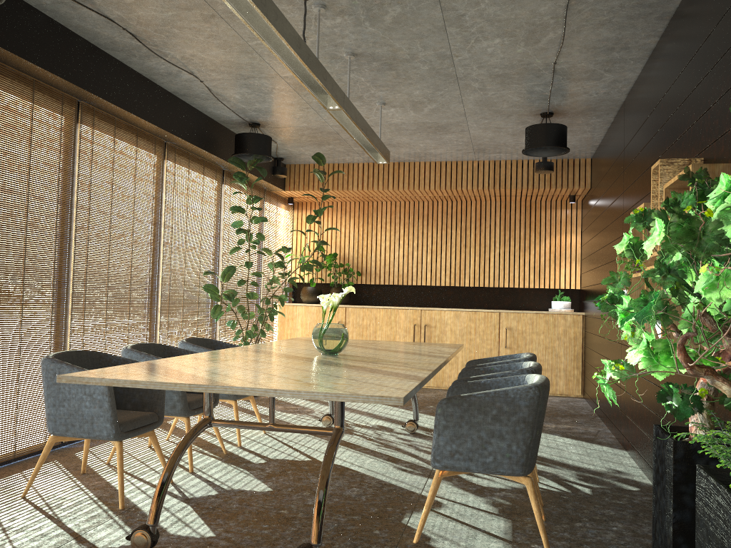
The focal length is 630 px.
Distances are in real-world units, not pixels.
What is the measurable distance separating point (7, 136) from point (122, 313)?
6.89ft

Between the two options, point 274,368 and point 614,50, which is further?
point 614,50

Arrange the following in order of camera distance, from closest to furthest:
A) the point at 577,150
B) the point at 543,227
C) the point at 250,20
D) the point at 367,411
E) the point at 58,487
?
1. the point at 250,20
2. the point at 58,487
3. the point at 367,411
4. the point at 577,150
5. the point at 543,227

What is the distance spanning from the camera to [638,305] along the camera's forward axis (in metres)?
1.82

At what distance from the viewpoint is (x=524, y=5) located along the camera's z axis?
4.50 metres

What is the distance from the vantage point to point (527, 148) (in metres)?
6.92

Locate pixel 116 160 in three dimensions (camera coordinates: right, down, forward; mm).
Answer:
(-2437, -1105, 6184)

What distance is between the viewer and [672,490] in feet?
7.56

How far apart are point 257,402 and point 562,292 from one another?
208 inches

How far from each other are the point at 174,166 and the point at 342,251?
4240 mm

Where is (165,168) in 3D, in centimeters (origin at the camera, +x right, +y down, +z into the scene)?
(-223, -119, 708)

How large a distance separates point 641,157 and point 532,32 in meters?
1.56

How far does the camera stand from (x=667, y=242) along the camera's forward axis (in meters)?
1.80

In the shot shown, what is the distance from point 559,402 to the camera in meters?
8.98

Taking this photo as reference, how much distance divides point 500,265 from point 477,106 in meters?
4.05

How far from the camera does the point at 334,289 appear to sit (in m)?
10.6

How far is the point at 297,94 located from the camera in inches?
261

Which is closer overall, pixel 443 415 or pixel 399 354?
pixel 443 415

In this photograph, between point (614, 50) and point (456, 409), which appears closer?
point (456, 409)

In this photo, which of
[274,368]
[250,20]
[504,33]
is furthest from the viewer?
[504,33]

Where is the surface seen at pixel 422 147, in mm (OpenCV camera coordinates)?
(793, -1749, 8736)

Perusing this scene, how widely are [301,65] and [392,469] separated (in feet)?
10.4

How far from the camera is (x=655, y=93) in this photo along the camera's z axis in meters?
5.09
